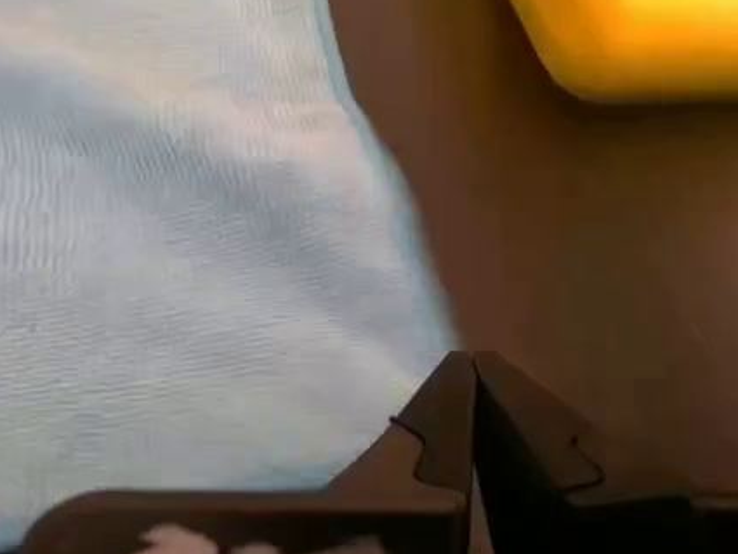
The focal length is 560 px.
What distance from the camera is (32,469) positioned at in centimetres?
11.8

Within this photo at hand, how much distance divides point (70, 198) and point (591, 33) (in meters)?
0.16

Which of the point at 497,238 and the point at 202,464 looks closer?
the point at 202,464

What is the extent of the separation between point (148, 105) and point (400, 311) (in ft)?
0.31

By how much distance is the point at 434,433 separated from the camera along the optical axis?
7.0 cm

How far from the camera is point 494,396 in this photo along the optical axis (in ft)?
0.27

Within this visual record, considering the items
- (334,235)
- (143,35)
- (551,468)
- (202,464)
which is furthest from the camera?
(143,35)

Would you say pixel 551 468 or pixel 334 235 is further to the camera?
pixel 334 235

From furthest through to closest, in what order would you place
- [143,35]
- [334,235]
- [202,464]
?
[143,35], [334,235], [202,464]

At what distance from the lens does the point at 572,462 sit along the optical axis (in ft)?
0.20

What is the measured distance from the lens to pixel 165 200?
153 mm

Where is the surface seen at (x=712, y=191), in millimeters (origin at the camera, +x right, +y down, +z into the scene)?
(117, -29, 181)

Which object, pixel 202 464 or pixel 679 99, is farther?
pixel 679 99

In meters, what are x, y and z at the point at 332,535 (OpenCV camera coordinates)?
(-0.002, 0.016, 0.035)

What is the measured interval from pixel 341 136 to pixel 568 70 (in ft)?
0.26

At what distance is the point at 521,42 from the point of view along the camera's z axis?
8.08 inches

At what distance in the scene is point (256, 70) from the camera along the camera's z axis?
0.591 ft

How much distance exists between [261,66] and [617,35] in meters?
0.11

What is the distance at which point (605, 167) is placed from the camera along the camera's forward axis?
18.0 cm

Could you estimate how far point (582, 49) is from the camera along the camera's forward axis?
17.3cm

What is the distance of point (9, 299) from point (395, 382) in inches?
3.58

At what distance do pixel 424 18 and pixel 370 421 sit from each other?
0.15 m

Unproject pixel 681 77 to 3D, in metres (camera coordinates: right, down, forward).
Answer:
(0.103, -0.066, 0.177)
